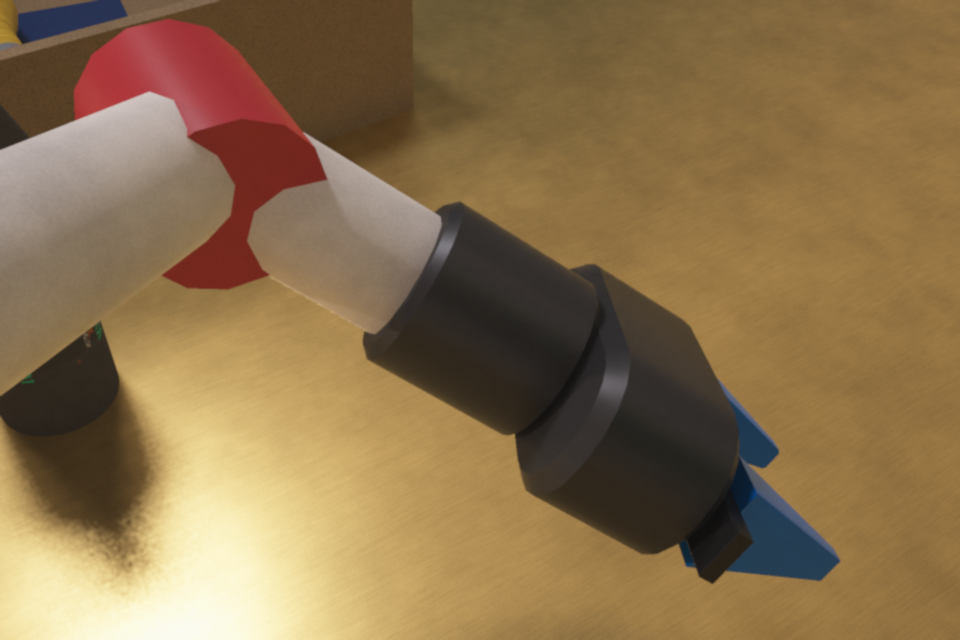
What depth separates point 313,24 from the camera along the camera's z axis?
611 millimetres

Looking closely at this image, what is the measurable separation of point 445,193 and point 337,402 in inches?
7.53

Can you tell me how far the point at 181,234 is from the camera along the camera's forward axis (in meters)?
0.229

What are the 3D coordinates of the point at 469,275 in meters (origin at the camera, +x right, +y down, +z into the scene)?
(-0.003, -0.013, 0.271)

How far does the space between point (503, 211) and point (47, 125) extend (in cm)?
27.6

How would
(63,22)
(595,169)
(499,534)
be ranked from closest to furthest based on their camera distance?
(499,534), (595,169), (63,22)

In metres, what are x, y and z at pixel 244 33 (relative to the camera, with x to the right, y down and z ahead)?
(-0.144, -0.175, 0.584)

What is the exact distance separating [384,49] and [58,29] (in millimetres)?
288

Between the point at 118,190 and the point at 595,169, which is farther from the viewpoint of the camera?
the point at 595,169

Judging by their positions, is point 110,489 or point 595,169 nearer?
point 110,489

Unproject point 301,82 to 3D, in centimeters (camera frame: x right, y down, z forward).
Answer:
(-11.8, -15.7, 63.1)

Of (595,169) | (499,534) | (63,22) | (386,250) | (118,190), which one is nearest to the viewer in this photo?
(118,190)

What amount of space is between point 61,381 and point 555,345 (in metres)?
0.287

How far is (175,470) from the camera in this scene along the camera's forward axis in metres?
0.467

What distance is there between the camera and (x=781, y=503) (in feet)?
0.958

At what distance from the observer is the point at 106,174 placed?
8.05 inches

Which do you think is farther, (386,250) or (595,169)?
(595,169)

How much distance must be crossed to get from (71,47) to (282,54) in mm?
132

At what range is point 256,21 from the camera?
1.917 feet

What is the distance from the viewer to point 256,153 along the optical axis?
9.85 inches

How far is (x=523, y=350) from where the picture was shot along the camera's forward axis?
10.88 inches

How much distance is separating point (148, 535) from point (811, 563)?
293 mm

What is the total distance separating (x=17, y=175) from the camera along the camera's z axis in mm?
187
